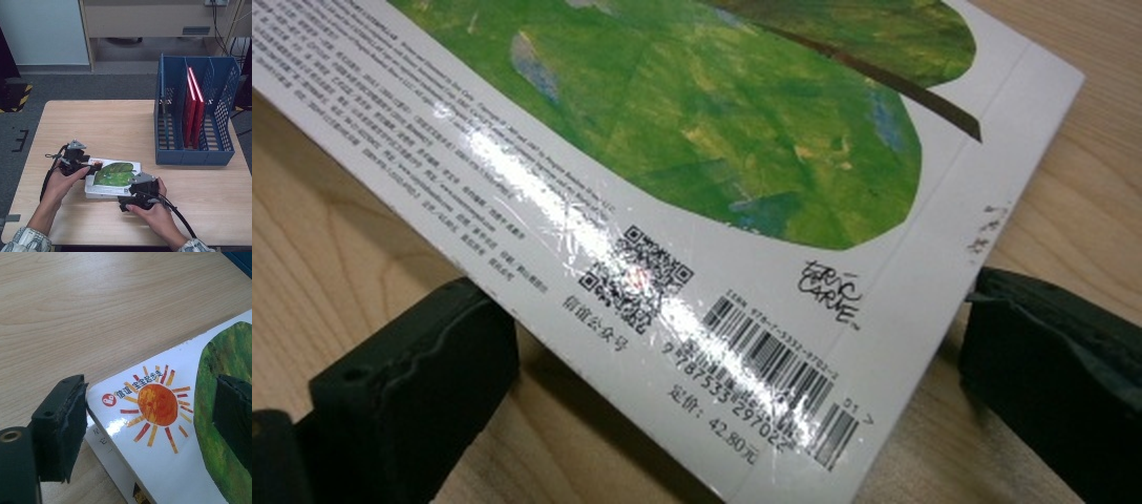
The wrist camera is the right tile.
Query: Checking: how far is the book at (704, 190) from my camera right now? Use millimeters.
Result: The camera is 93 millimeters from the book at (704, 190).
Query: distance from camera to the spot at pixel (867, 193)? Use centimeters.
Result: The depth is 9.4 centimeters.
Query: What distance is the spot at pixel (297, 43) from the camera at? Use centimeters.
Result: About 10.5 centimeters from the camera.
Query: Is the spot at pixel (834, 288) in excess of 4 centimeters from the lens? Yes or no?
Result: Yes
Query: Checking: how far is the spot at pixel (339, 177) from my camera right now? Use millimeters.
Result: It's roughly 122 millimeters from the lens.
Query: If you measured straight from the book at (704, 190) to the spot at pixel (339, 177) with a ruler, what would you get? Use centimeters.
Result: roughly 10.2 centimeters
